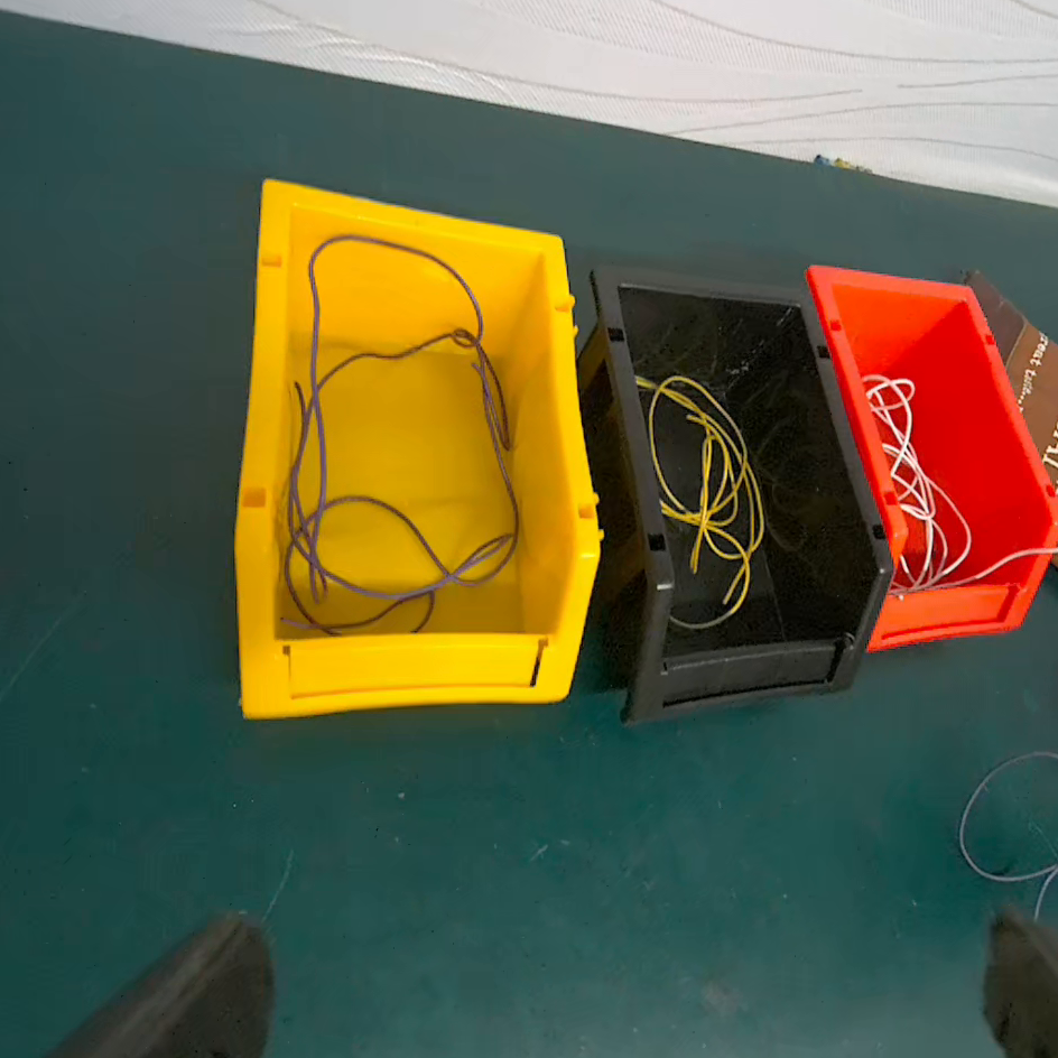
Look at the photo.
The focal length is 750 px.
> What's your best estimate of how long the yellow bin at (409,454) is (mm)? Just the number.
182
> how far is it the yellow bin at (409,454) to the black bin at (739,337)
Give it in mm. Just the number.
174
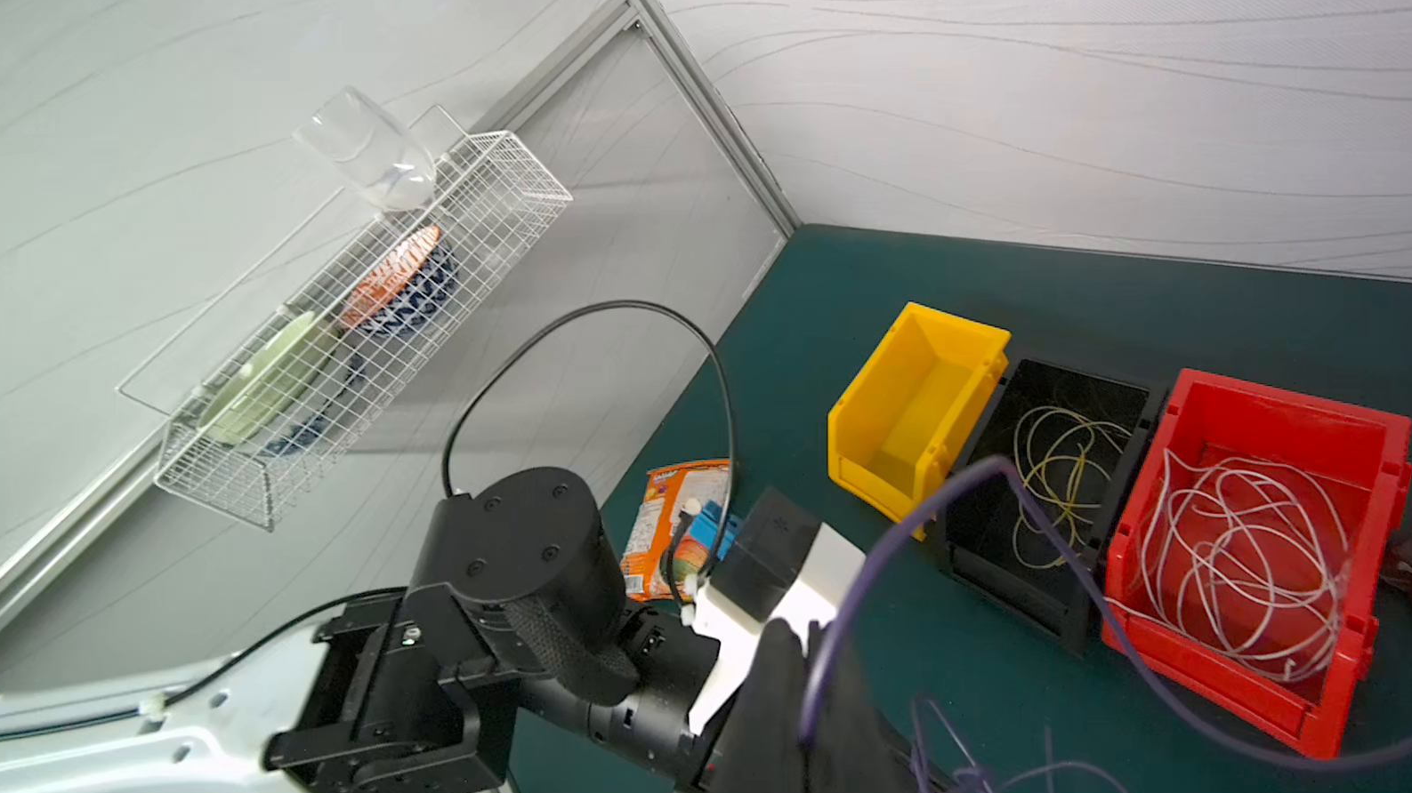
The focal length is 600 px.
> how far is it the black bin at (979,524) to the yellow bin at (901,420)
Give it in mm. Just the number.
135
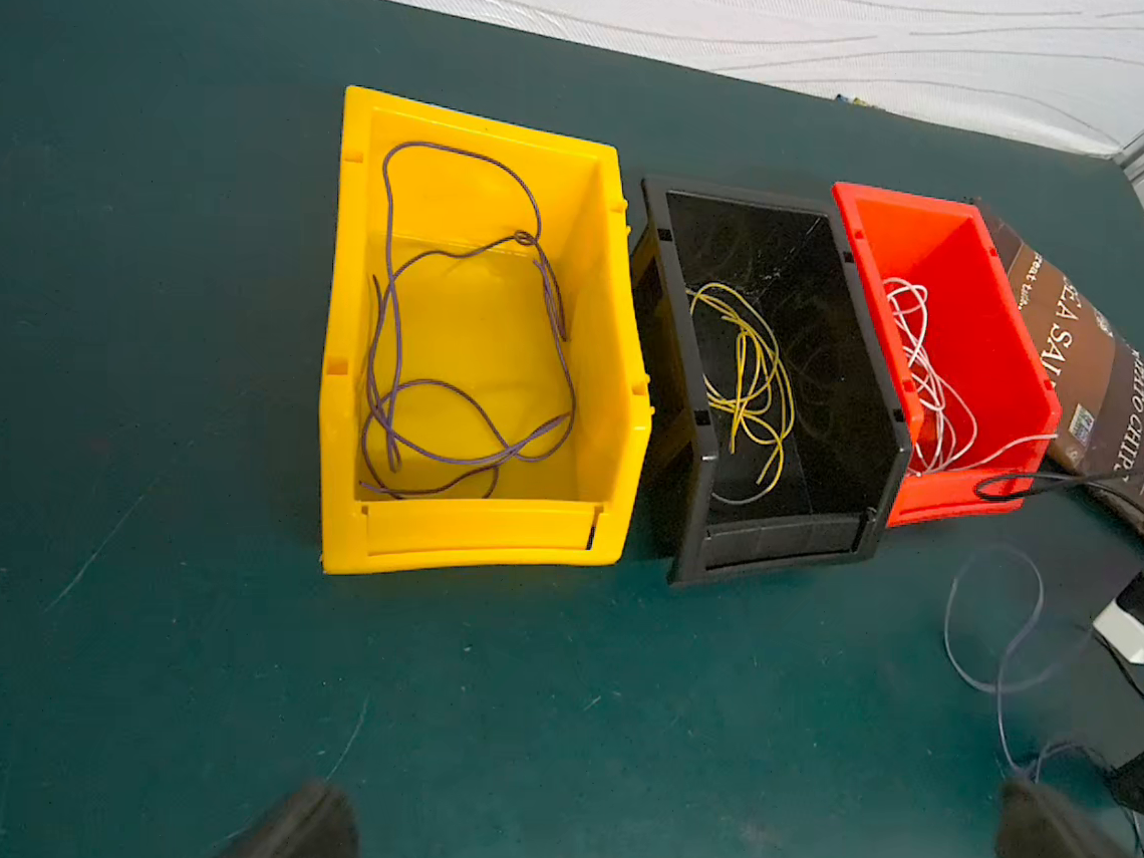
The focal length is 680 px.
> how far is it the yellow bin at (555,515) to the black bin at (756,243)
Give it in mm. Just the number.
194
